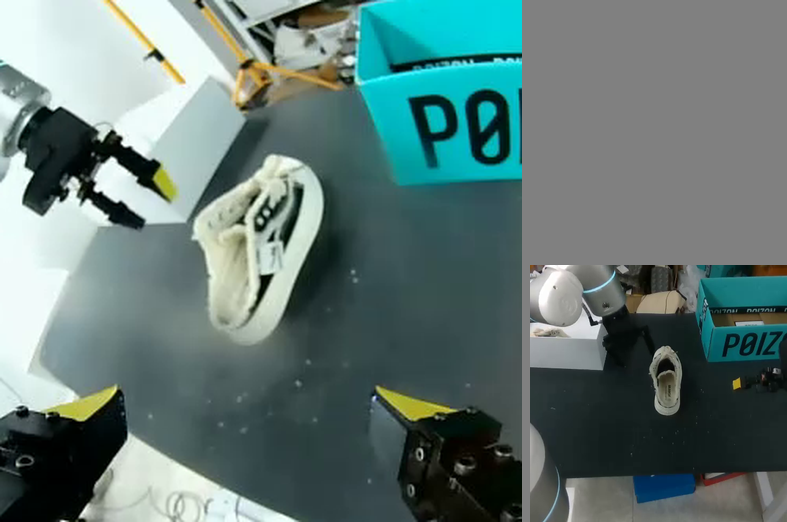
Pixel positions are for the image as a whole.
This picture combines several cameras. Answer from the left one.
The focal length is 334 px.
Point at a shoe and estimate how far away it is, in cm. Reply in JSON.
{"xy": [256, 242], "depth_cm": 35.9}
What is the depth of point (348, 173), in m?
0.44
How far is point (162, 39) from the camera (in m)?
1.83
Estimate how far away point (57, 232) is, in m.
1.51
